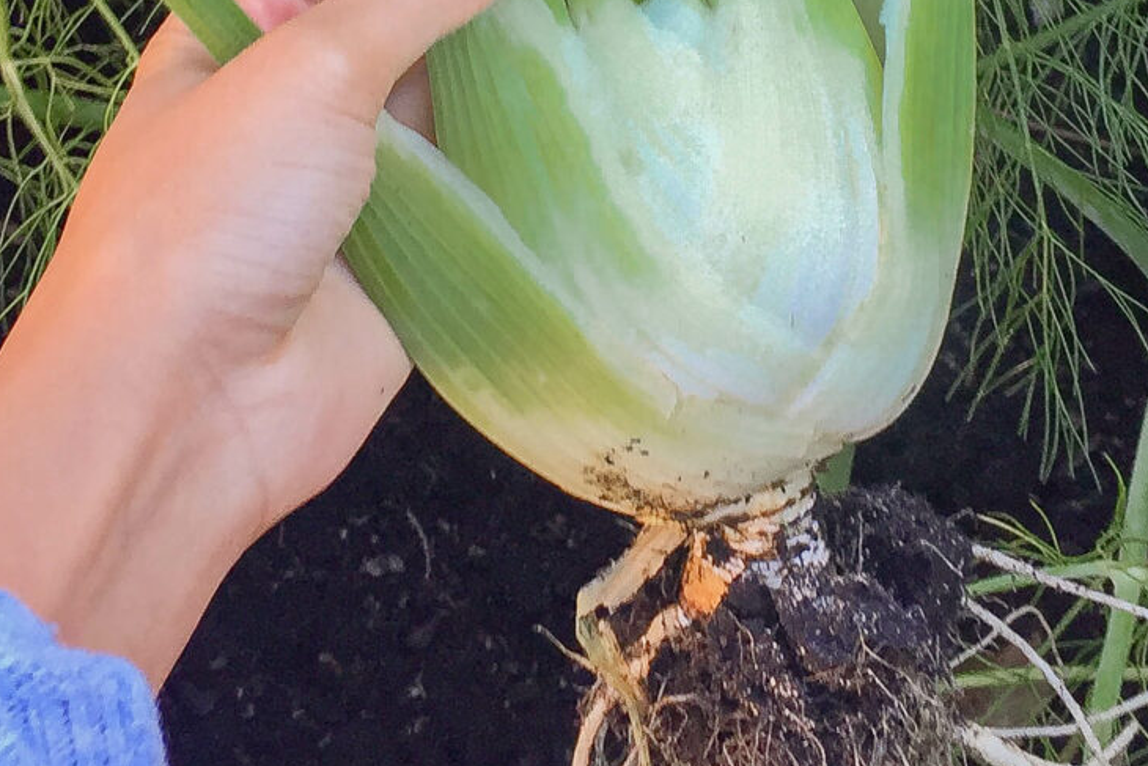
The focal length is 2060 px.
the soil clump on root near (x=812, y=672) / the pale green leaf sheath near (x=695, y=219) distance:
8.7cm
